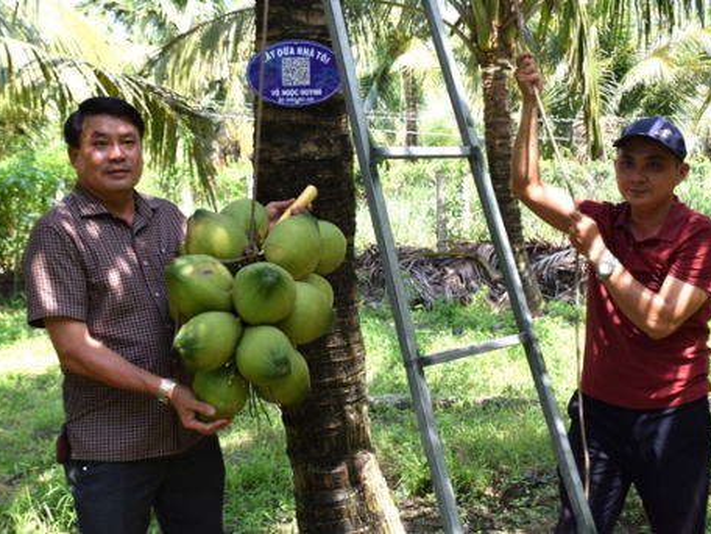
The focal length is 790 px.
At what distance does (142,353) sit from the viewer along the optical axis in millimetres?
2035

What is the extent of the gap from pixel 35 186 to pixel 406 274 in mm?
4834

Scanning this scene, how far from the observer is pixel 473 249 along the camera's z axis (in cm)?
988

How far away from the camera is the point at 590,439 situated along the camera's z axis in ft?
7.86

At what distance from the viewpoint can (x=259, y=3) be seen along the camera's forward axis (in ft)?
8.27

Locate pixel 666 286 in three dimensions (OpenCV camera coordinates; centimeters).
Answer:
(85, 5, 221)

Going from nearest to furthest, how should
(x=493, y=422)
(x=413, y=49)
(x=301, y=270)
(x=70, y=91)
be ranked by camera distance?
1. (x=301, y=270)
2. (x=493, y=422)
3. (x=70, y=91)
4. (x=413, y=49)

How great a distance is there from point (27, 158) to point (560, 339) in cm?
771

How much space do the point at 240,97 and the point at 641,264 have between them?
1833cm

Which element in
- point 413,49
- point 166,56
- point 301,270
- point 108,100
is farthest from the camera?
point 413,49

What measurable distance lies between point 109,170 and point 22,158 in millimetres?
9558

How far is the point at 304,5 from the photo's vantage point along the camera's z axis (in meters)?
2.50

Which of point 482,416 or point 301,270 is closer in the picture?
point 301,270

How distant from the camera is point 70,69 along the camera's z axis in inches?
241

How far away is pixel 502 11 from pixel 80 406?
5.49 meters

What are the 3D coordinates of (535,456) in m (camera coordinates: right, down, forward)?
(0.91, 0.96, 4.05)

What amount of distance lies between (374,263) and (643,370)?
7270 mm

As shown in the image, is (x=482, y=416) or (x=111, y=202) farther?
(x=482, y=416)

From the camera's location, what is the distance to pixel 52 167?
10.7 metres

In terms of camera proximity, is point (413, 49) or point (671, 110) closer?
point (413, 49)

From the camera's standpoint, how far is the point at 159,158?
725cm

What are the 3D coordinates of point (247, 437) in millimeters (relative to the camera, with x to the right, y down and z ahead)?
(-625, 984, 4527)

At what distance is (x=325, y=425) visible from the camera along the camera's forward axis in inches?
99.4
